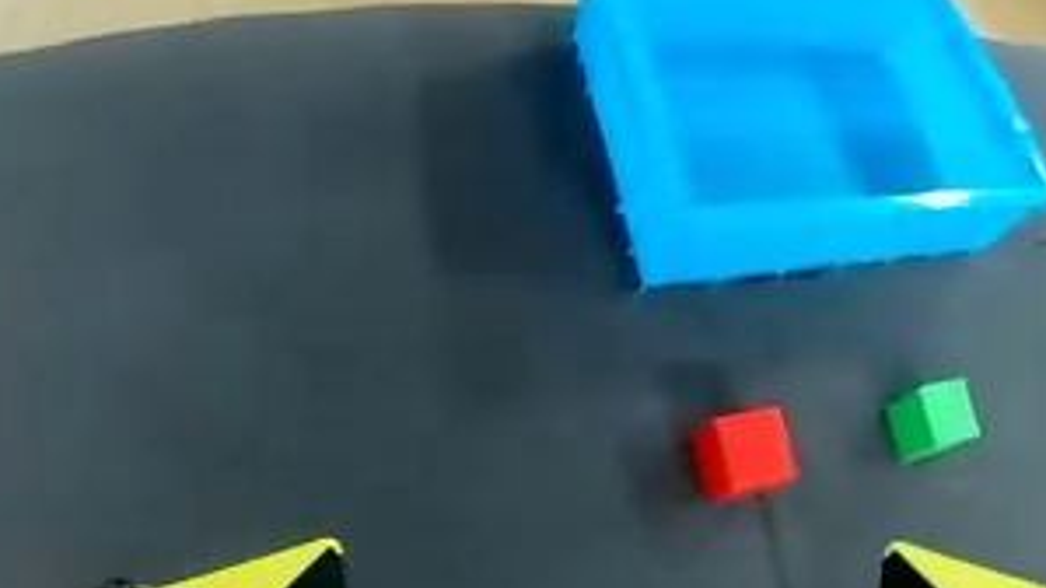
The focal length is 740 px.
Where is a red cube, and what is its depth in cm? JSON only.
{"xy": [746, 453], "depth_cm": 28.0}
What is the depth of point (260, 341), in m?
0.28
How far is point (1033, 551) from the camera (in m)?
0.32
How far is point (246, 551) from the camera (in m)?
0.24
